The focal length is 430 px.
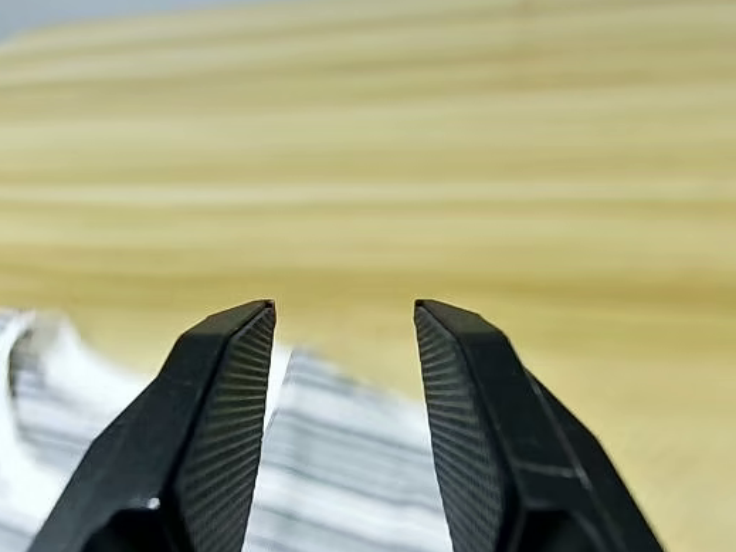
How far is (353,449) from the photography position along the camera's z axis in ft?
0.54

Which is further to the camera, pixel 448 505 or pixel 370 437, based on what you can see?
pixel 370 437

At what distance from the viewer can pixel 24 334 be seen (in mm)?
229

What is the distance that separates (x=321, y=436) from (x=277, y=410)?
2.4 cm

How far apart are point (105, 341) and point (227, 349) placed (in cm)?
18.7

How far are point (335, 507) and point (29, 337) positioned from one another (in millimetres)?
195

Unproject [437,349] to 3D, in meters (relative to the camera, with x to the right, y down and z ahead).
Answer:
(0.013, 0.014, 0.081)

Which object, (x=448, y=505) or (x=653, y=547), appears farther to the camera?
(x=448, y=505)

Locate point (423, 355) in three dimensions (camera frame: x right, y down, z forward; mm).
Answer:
(12, 17, 94)

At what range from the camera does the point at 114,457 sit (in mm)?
56

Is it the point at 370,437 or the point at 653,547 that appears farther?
the point at 370,437

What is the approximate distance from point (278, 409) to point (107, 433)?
12.8 cm

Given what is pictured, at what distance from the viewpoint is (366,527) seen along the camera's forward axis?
145 mm

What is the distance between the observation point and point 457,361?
0.230 ft

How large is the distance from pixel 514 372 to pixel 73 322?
0.811ft

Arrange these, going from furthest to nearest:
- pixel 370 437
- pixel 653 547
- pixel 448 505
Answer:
pixel 370 437 → pixel 448 505 → pixel 653 547

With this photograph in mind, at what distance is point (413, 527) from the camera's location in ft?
0.47

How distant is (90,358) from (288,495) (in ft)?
0.43

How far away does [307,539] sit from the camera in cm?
14.4

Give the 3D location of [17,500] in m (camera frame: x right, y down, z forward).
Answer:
(-0.141, 0.090, 0.166)

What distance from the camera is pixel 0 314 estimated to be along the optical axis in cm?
24.3

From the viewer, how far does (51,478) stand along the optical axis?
171mm

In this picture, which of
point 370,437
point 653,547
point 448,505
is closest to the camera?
point 653,547
